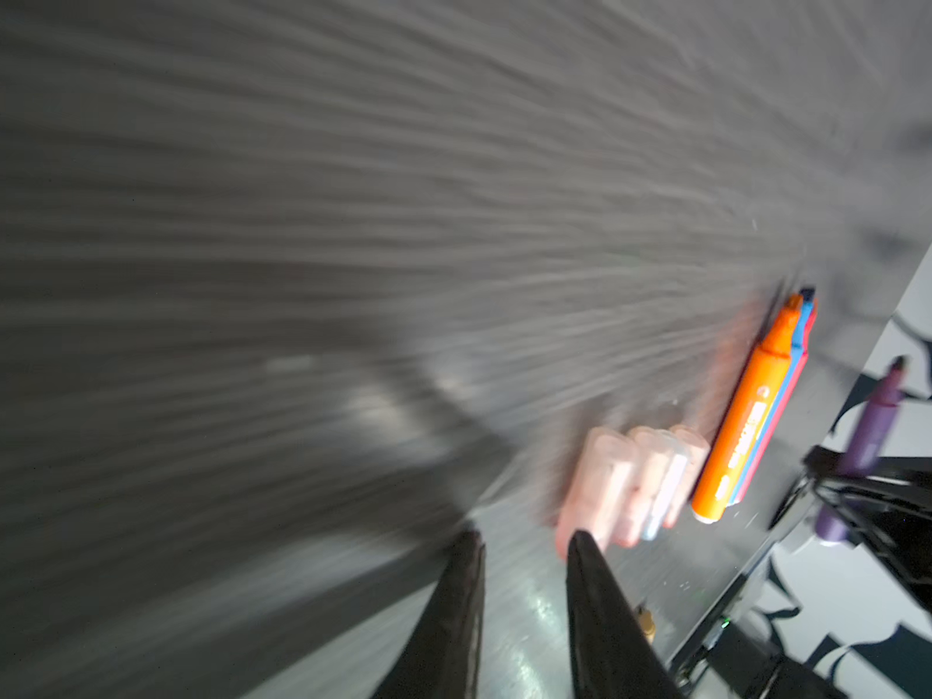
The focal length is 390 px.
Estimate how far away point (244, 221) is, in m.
0.043
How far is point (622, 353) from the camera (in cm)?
10.7
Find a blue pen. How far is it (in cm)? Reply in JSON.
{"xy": [806, 292], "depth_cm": 17.8}
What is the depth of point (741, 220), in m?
0.121
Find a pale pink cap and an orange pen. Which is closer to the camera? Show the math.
Pale pink cap: at (608, 459), depth: about 11.2 cm
Orange pen: at (771, 360), depth: about 17.6 cm
Depths: 11.2 < 17.6
Closer to the camera: pale pink cap
